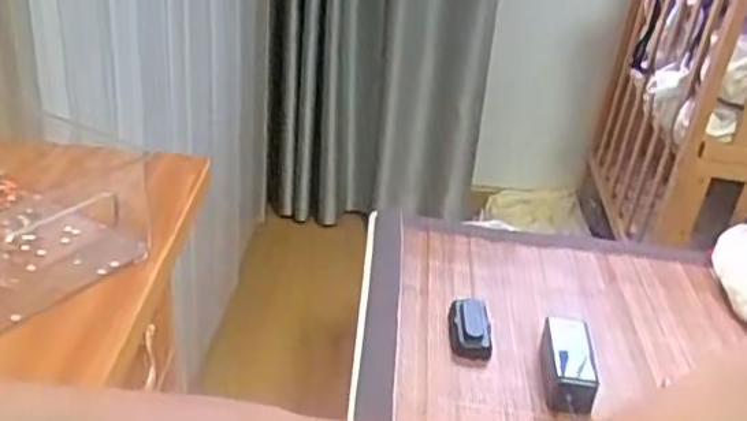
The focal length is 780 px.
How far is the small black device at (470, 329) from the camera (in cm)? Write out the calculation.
Edges: (467, 298), (471, 360)
Real size ≈ 8.3 cm
Size in pixels = √((471 − 467)² + (360 − 298)²) = 62 px
Depth = focal length × real size / size in pixels = 780 × 8.3 / 62 = 104.4 cm
